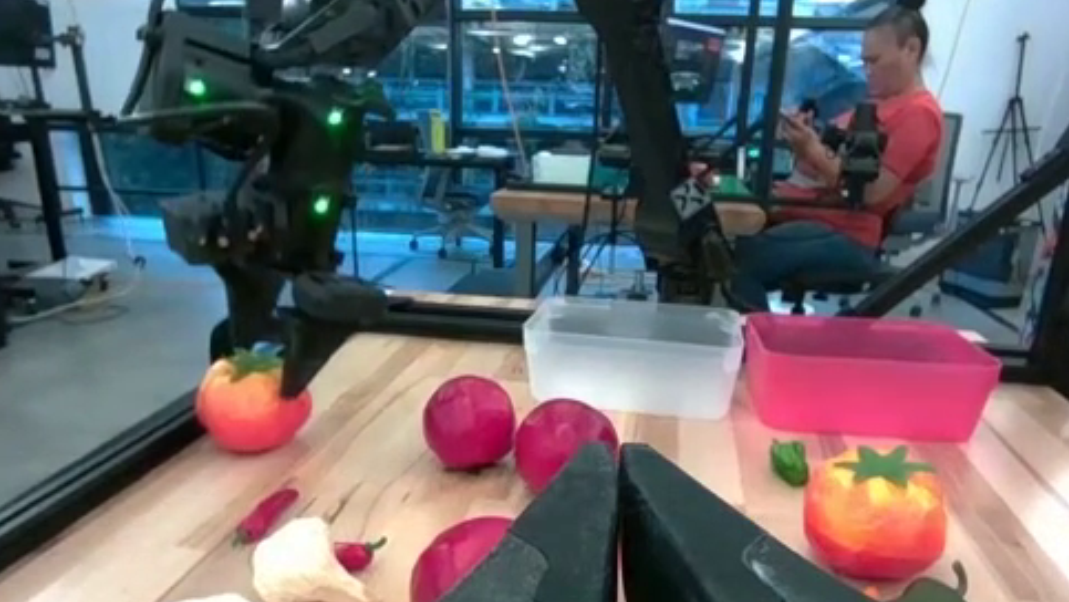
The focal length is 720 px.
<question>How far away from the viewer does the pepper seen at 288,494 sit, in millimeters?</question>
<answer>455</answer>
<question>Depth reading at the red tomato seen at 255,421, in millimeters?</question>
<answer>497</answer>
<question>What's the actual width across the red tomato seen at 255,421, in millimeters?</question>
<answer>65</answer>
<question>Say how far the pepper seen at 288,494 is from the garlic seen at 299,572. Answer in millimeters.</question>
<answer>113</answer>
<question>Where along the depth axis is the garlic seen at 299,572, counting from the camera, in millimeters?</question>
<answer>352</answer>
